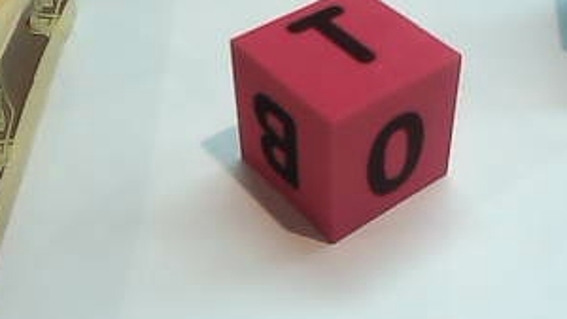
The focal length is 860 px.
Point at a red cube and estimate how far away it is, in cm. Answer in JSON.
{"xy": [346, 91], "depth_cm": 24.4}
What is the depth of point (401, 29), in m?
0.268
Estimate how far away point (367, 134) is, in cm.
24.6
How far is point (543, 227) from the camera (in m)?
0.269
